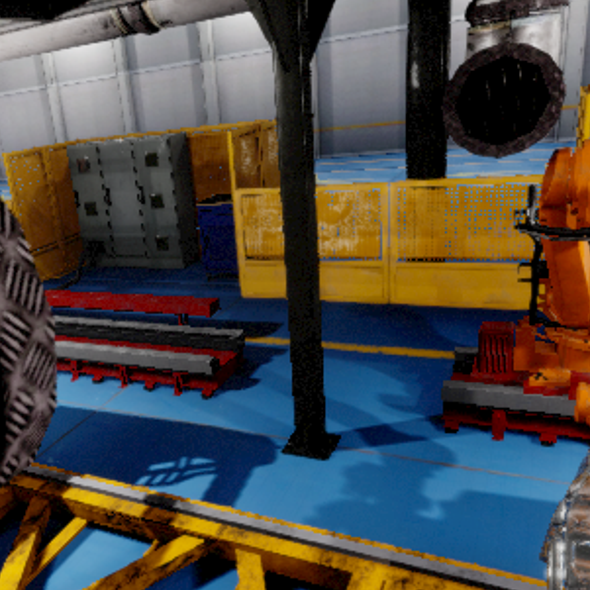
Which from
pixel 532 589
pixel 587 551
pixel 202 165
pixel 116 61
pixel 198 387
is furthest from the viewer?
pixel 116 61

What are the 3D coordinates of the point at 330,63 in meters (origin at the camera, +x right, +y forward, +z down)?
(0.96, 23.67, -8.18)

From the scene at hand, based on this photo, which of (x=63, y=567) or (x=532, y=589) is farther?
(x=63, y=567)

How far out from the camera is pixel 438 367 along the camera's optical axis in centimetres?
641

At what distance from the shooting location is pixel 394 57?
75.5ft

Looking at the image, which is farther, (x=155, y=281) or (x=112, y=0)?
(x=155, y=281)

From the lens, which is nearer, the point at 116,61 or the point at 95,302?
the point at 95,302

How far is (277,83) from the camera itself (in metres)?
4.19

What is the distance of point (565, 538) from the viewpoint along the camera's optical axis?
260 cm

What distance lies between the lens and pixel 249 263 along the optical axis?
8724 mm

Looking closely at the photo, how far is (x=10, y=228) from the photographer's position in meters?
0.65

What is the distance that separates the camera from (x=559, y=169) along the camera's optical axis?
12.5 feet

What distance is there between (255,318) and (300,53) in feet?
14.3

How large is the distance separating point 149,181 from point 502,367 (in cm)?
687

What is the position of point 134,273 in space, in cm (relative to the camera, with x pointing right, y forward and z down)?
(-284, 1057, -36)

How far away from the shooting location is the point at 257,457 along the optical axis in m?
4.91

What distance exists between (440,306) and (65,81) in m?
24.5

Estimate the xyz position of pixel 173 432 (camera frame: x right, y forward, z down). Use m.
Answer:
(-1.08, 5.31, 1.20)

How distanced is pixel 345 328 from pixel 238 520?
399 cm

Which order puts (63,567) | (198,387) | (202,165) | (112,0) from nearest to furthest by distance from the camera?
(63,567) < (112,0) < (198,387) < (202,165)

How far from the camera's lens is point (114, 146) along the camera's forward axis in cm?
1029

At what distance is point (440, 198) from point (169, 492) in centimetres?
484

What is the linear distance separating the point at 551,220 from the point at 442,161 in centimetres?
469
